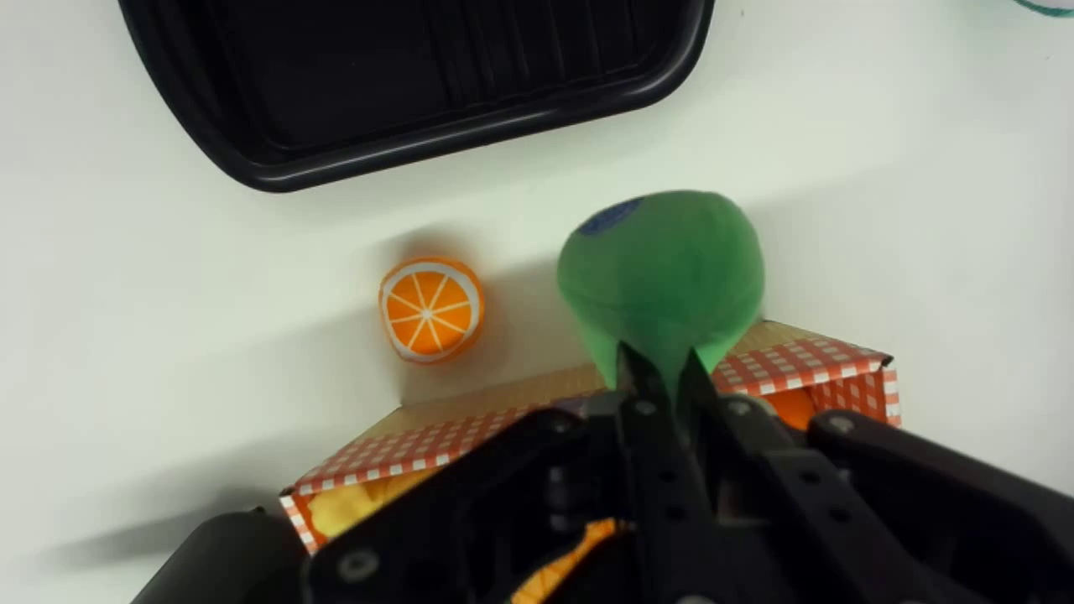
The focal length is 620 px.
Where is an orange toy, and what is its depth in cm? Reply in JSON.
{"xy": [430, 288], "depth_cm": 30.2}
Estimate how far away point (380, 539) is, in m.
0.090
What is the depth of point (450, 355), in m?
0.316
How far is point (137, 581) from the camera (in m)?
0.433
